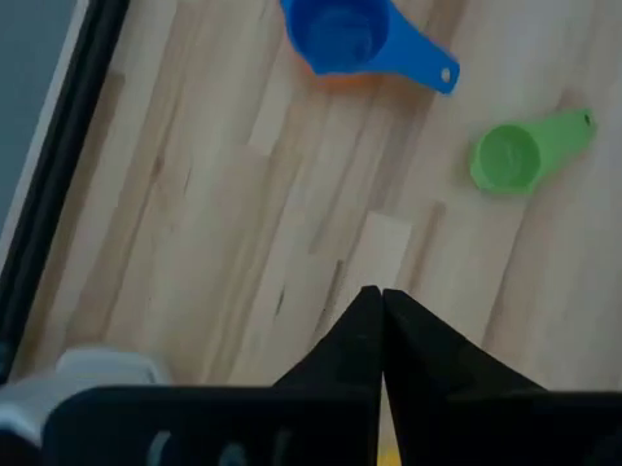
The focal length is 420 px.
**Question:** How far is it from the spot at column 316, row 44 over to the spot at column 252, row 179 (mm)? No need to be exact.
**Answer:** 124

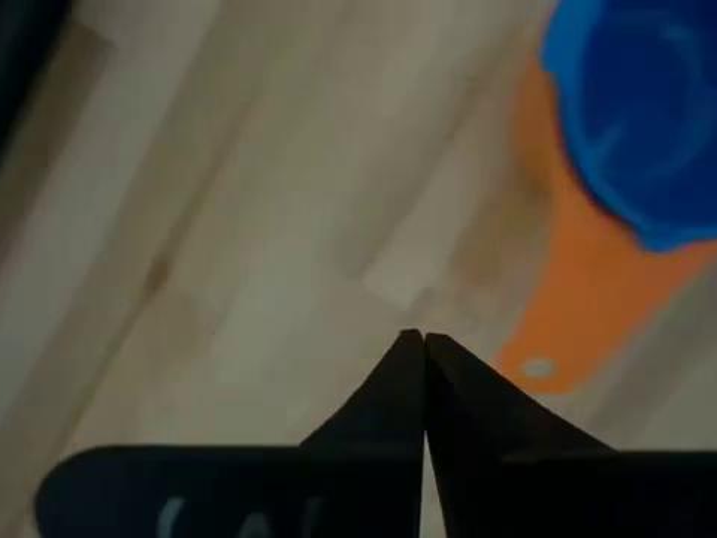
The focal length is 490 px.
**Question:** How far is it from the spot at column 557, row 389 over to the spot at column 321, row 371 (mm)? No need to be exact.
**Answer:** 99

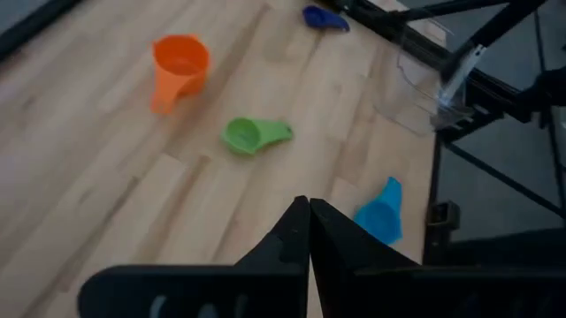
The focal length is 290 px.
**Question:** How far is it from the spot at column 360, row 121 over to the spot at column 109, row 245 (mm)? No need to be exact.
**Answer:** 480

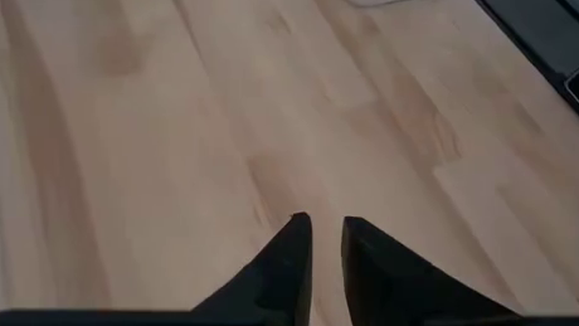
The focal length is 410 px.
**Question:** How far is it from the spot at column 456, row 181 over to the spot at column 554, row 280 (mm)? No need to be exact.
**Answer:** 101

